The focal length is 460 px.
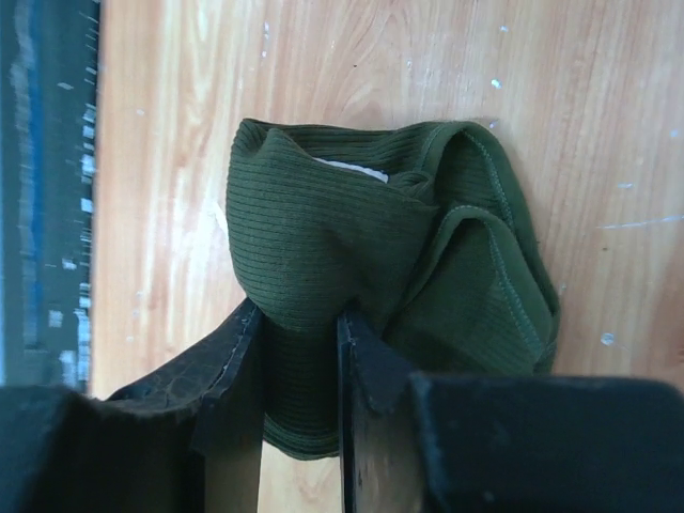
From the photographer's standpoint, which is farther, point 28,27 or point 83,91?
point 28,27

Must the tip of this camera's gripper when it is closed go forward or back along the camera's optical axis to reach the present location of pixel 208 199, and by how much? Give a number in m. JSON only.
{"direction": "forward", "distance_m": 0.050}

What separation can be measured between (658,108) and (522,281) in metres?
0.052

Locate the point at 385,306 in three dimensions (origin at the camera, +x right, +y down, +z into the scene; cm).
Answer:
(1.2, 1.4, 13.1)

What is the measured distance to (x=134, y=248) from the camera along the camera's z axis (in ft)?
0.764

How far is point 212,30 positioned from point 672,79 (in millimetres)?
163

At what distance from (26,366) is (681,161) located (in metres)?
0.379

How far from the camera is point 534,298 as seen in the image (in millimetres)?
124

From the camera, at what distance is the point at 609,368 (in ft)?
0.401

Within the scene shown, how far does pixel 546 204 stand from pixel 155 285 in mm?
181

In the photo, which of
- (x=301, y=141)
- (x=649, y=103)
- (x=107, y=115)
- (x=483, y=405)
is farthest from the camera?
(x=107, y=115)

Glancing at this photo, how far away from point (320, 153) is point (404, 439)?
0.357ft

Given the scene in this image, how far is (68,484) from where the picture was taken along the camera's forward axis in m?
0.036

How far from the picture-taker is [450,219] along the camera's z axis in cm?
12.6

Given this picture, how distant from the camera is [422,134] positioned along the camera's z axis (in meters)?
0.136

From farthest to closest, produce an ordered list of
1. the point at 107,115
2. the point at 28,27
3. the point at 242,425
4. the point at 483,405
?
the point at 28,27
the point at 107,115
the point at 242,425
the point at 483,405

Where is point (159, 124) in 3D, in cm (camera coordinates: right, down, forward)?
(-8.7, -6.3, 21.3)

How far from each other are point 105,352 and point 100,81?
15.0 cm

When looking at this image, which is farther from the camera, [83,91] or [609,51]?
[83,91]

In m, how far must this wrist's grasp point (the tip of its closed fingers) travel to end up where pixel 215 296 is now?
0.069

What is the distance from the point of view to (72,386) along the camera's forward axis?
0.284m

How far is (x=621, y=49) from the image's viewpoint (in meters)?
0.114

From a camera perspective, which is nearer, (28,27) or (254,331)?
(254,331)

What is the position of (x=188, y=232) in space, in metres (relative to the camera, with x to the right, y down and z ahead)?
(-0.071, -0.011, 0.209)

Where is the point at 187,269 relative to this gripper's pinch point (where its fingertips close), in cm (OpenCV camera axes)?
(-6.0, -1.1, 6.2)

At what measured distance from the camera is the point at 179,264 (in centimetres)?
21.5

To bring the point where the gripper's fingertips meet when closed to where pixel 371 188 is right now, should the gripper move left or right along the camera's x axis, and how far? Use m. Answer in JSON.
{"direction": "right", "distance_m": 0.020}
